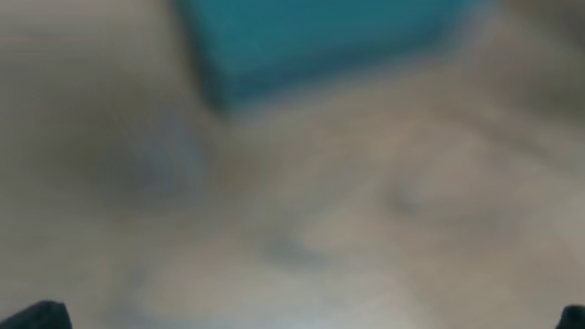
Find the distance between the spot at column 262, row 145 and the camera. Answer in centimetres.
39.0 cm

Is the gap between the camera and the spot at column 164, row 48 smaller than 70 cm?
Yes

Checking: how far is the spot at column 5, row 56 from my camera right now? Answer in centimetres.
38.3 cm

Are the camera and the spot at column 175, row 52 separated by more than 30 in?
No

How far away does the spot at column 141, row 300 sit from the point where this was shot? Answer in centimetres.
34.4 cm

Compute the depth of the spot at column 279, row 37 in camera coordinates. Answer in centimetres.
32.5 cm

